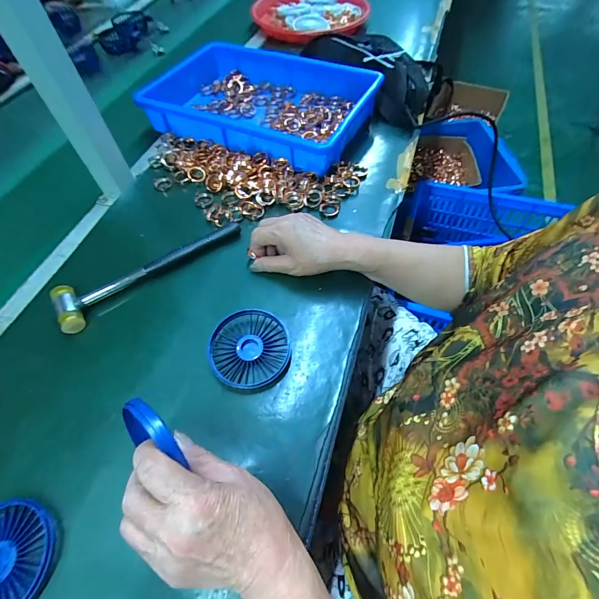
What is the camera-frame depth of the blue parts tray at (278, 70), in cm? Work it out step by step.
Edges: (140, 89), (351, 142)
True size across the view ≈ 38.9 cm
Size in the image = √((351 - 140)² + (142 - 89)²) = 218 px
Focal length ≈ 340 px
Depth = focal length · true size / size in the image = 340 · 38.9 / 218 = 60.7 cm
